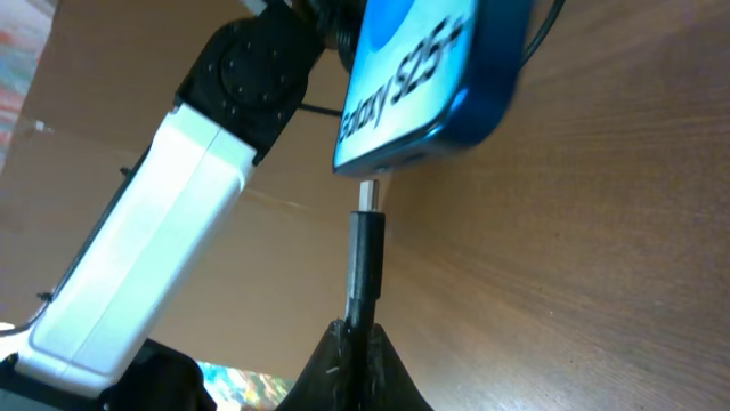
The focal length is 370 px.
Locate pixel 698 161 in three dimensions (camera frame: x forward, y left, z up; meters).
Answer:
(0.270, -0.248, 0.031)

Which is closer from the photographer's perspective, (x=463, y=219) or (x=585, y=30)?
(x=585, y=30)

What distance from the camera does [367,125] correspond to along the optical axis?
8.3 cm

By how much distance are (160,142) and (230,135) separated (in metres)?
0.039

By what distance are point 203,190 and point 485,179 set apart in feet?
1.335

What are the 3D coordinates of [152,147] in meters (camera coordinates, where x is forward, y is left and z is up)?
(0.208, 0.118, 0.032)

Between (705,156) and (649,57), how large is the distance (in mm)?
120

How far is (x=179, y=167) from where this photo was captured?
0.694 feet

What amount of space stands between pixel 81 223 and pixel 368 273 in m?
0.883

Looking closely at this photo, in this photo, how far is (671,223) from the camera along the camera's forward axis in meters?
0.275

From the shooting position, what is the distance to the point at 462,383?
1.448 feet

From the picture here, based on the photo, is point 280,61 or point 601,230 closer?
point 280,61

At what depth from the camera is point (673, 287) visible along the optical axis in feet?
0.858

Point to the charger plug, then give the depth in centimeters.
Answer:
(365, 270), 9.5 centimeters

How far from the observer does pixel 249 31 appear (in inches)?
7.91

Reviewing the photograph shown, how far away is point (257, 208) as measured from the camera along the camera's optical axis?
861 millimetres

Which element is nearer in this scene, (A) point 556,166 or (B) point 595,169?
(B) point 595,169

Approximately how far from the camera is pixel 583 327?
0.317 meters
